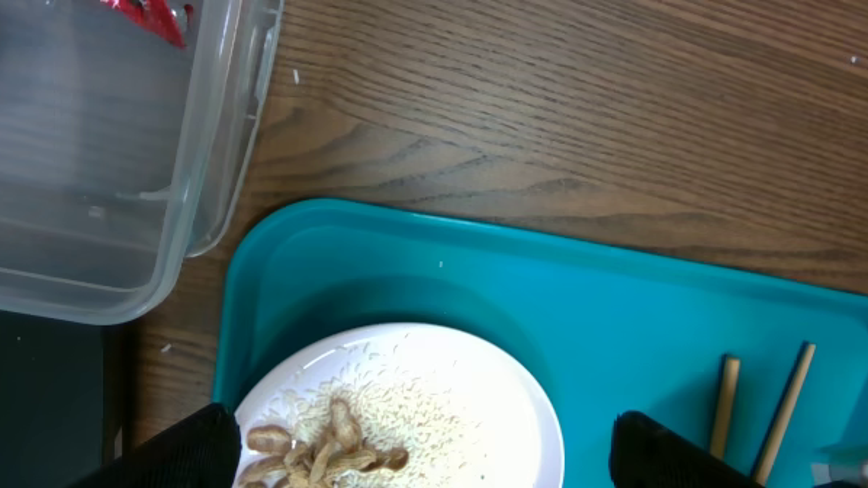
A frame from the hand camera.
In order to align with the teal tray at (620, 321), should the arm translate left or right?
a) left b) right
b
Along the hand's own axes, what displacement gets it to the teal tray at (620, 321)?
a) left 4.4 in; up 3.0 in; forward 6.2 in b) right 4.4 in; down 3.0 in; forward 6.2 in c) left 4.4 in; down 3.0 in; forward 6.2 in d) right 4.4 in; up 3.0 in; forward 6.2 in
b
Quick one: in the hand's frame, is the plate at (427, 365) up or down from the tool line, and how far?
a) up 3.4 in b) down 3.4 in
b
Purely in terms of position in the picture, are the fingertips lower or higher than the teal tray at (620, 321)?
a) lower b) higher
a
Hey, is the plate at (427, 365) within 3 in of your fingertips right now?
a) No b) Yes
a
